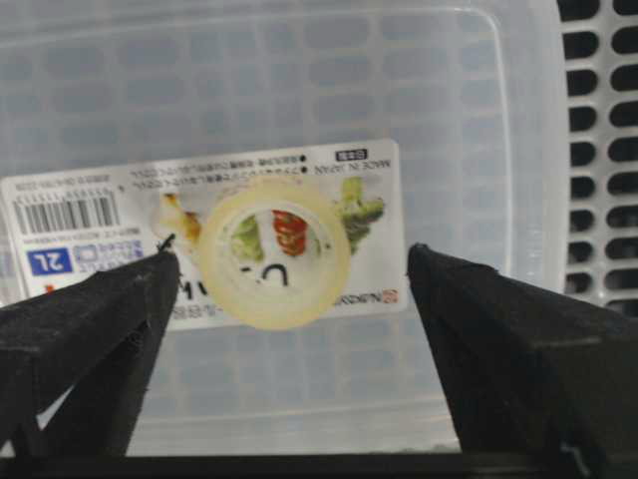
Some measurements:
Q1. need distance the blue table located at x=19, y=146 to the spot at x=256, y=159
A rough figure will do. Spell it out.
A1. not in this picture

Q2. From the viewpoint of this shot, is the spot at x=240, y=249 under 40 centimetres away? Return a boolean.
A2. true

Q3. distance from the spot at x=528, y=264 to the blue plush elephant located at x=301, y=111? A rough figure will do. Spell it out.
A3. not visible

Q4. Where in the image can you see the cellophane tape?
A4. x=274, y=252

